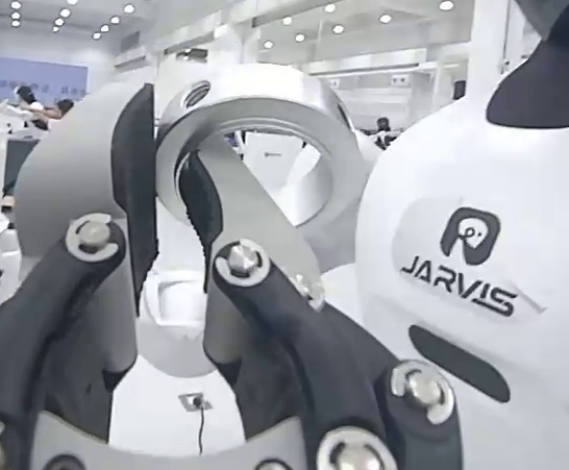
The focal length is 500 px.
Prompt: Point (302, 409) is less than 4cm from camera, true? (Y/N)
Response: N

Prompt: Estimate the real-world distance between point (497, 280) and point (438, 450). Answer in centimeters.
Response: 23.5cm

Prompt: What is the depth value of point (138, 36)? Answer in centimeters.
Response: 770.5cm

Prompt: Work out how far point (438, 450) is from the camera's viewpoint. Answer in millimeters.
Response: 80mm

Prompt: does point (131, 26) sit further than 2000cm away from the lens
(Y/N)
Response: N

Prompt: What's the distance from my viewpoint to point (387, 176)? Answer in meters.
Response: 0.431m

